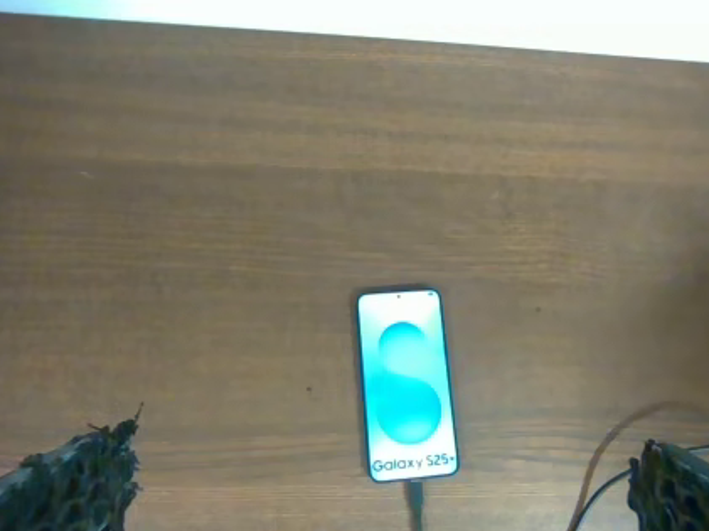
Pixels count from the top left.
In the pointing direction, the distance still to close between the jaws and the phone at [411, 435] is 0.282m.
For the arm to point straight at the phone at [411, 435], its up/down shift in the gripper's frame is 0.252m down.
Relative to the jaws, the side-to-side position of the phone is 0.016m right.
